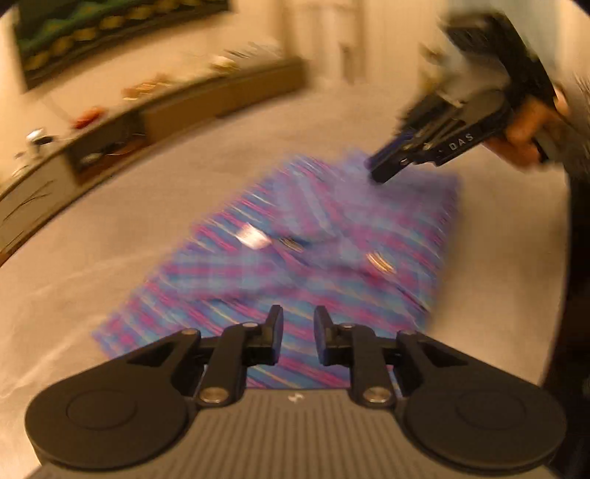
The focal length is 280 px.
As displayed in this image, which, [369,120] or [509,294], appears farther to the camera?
[369,120]

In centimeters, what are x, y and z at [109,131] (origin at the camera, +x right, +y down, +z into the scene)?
(-105.9, -68.2, 119.1)

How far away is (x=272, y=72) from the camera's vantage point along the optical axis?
4.798 feet

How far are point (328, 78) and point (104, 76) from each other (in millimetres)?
1506

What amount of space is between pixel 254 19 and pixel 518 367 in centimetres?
221.5

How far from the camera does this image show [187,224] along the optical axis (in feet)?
1.051

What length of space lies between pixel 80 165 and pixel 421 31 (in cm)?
225.0

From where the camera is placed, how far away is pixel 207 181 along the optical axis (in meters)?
0.385

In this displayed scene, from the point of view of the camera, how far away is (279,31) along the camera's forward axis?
1.609m

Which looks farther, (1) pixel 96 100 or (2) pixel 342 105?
(1) pixel 96 100

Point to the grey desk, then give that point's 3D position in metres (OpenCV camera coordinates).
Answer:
[111,258], at (-0.241, 0.009, 0.301)

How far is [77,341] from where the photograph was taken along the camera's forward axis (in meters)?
0.223

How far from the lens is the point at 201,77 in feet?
4.129

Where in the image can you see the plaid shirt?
[295, 258]

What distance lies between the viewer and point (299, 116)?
1.753 ft

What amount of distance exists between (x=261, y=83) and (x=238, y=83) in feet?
0.550

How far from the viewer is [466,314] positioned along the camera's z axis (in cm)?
20.2

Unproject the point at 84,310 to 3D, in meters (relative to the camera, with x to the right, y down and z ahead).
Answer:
(-0.251, 0.069, 0.250)
